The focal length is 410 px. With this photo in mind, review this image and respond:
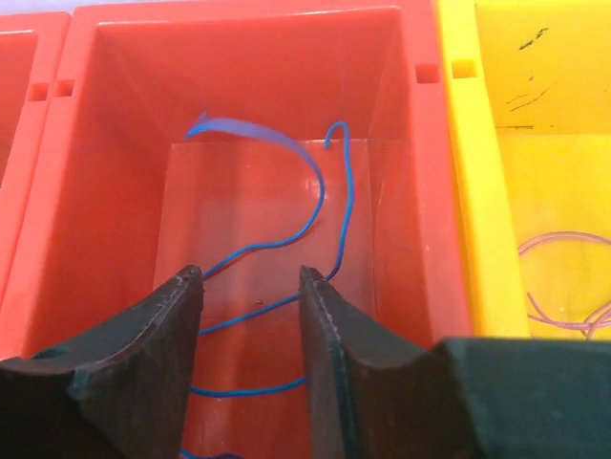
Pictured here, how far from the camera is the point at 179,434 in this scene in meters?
0.109

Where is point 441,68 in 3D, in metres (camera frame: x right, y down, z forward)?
(0.039, -0.047, 0.122)

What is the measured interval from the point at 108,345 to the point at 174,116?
13.6 cm

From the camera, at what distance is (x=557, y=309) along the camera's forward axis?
17.4cm

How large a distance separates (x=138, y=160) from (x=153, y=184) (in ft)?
0.059

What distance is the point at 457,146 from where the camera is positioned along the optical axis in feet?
0.372

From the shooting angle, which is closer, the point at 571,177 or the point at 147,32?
the point at 147,32

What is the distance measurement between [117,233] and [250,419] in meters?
0.091

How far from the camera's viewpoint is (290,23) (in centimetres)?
13.7

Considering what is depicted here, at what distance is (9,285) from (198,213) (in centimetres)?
9.7

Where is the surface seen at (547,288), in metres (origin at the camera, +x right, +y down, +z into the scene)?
(0.098, 0.024, 0.177)

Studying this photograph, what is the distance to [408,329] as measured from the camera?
12.1 centimetres

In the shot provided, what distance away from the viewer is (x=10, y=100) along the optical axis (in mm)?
173

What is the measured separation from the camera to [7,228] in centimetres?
10.9

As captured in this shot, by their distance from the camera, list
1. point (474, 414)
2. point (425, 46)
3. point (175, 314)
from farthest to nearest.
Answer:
1. point (425, 46)
2. point (175, 314)
3. point (474, 414)

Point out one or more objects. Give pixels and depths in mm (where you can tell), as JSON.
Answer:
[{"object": "thin blue wire", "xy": [322, 192]}, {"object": "red bin", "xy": [100, 143], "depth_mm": 136}]

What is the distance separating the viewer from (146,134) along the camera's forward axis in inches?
6.77

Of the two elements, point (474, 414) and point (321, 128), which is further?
point (321, 128)
